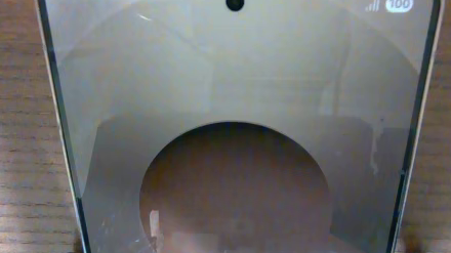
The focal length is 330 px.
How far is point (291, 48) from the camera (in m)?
0.069
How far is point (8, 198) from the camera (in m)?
0.091
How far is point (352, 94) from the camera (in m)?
0.073
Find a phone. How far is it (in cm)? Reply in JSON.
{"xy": [240, 79], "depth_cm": 7.2}
